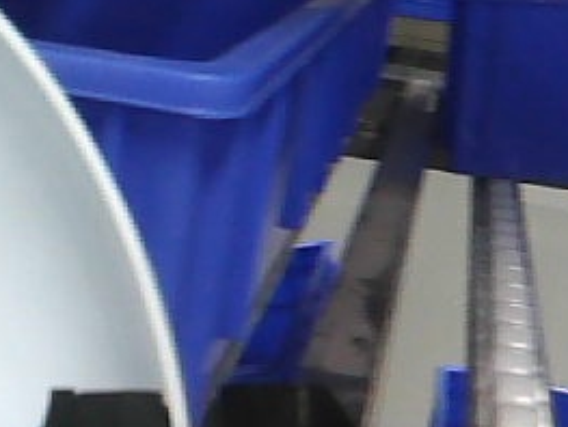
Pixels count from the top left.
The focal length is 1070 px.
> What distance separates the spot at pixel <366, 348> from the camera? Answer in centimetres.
The spot at pixel <366, 348> sits about 58.8 cm away.
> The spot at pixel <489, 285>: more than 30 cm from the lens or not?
Yes.
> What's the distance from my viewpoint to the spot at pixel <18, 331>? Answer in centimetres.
13.8 cm from the camera.
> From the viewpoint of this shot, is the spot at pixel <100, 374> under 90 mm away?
No.
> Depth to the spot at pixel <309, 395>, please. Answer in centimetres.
I'd estimate 11.5 cm.
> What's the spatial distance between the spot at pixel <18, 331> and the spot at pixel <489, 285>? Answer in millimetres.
Looks like 589 mm.
